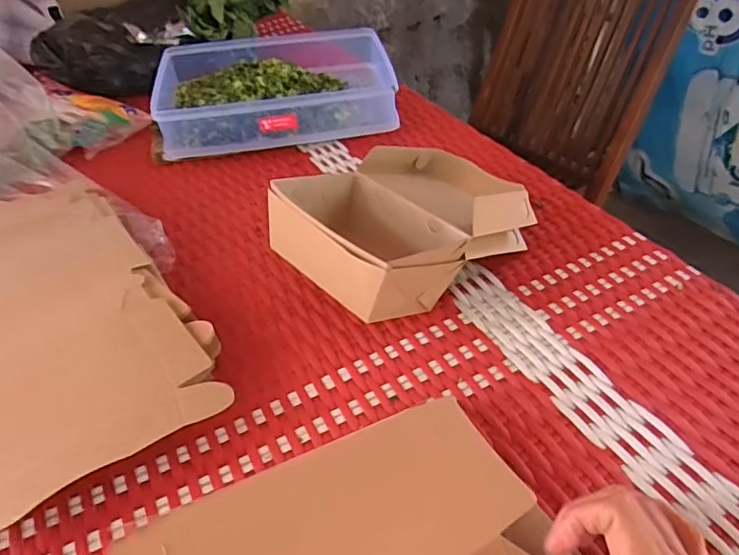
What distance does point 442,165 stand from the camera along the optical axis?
0.55m

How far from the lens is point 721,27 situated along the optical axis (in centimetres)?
129.3

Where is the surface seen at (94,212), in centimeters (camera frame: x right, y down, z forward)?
(-24.7, -5.8, 52.5)

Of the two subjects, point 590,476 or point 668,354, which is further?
point 668,354

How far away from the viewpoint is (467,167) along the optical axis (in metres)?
0.54

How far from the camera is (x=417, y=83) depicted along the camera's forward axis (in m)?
1.62

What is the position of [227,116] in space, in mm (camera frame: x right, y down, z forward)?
(-158, -180, 644)

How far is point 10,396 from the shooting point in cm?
37.5

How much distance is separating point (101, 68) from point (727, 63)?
1.35 meters

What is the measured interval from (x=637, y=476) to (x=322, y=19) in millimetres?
1269

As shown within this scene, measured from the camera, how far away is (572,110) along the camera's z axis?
118.8 centimetres

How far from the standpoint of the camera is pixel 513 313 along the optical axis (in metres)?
0.44

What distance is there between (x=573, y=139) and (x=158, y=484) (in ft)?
3.55

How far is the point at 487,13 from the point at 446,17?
0.12m

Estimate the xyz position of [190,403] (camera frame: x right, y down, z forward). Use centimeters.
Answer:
(-11.3, 8.0, 36.6)

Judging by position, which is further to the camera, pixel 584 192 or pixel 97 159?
pixel 584 192

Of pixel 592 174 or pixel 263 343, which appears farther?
pixel 592 174

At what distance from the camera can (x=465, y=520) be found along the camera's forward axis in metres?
0.29

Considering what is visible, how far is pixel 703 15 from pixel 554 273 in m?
1.23

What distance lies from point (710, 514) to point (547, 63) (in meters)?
1.12

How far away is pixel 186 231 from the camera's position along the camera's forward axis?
55.5 centimetres

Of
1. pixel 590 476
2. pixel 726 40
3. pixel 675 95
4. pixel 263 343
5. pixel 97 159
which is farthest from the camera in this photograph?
pixel 675 95

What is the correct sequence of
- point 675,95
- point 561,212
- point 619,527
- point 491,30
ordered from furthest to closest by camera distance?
point 491,30 > point 675,95 > point 561,212 > point 619,527
